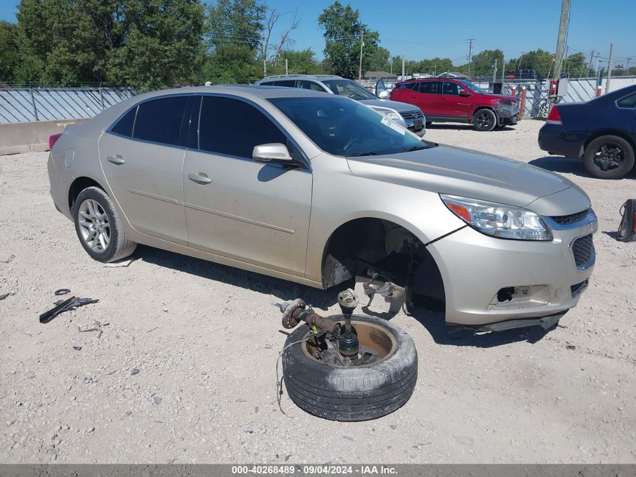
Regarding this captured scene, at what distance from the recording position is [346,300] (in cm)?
314

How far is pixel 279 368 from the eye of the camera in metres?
3.50

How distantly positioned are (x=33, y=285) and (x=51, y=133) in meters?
11.0

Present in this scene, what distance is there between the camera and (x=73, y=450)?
2779mm

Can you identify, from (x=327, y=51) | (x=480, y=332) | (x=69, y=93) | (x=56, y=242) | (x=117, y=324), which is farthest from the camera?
(x=327, y=51)

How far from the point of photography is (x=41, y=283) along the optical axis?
4918mm

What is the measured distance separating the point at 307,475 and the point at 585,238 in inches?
94.8

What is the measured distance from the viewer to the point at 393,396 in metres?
2.94

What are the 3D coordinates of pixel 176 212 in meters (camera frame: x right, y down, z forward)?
(-1.20, -0.22, 4.50)

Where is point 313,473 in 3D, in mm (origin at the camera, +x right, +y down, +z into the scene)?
(-22, 1147, 2590)

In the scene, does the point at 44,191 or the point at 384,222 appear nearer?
the point at 384,222

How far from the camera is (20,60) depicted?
4172 centimetres

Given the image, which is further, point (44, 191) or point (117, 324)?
point (44, 191)

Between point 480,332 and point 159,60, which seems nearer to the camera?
point 480,332

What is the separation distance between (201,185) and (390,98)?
16.6 meters

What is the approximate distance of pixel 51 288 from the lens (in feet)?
15.7

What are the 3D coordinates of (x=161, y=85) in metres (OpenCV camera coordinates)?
(-9.80, -9.59, 33.28)

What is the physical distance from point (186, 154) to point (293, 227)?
123cm

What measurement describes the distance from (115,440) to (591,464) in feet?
8.03

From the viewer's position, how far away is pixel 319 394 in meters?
2.91

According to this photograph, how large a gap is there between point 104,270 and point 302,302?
8.58 ft

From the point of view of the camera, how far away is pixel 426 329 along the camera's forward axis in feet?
13.2

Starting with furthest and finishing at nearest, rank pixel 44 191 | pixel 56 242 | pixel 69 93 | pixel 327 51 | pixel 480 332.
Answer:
pixel 327 51, pixel 69 93, pixel 44 191, pixel 56 242, pixel 480 332
